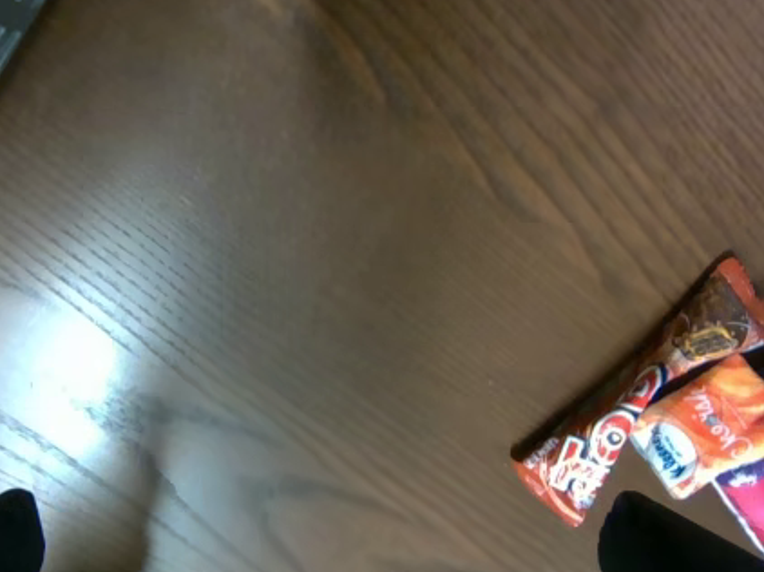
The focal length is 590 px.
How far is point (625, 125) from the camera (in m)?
0.31
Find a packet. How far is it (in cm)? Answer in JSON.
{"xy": [723, 324], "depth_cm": 32.3}
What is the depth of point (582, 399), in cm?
35.8
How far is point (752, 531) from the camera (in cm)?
35.7
